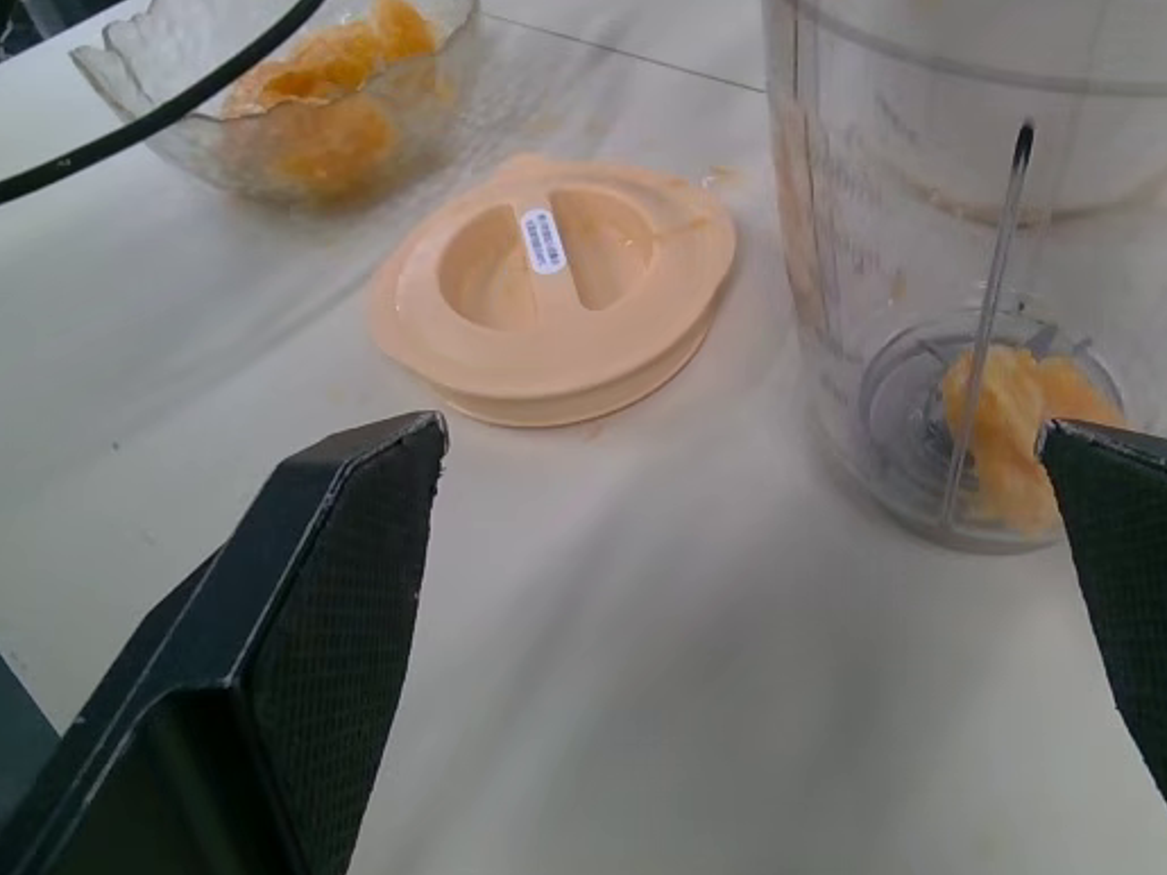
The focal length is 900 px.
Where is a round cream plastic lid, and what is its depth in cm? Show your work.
Pixel: (554, 293)
Edge pixels: (376, 275), (711, 311)
Span in pixels = √((711 − 376)² + (311 − 275)²) = 337 px
Actual span ≈ 12.5 cm
Distance from the camera = focal length × actual span ÷ span in pixels = 900 × 12.5 ÷ 337 = 33.4 cm
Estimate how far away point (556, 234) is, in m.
0.33
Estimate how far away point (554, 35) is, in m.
0.49
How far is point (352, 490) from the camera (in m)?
0.07
